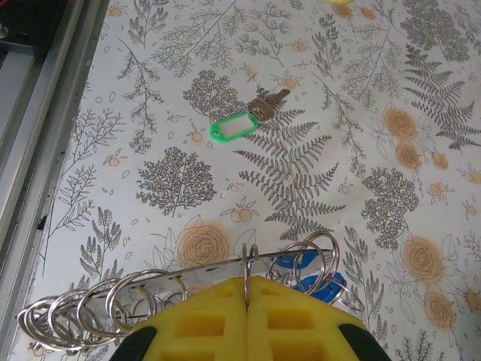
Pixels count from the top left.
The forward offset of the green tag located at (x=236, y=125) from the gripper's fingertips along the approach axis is 0.200 m.
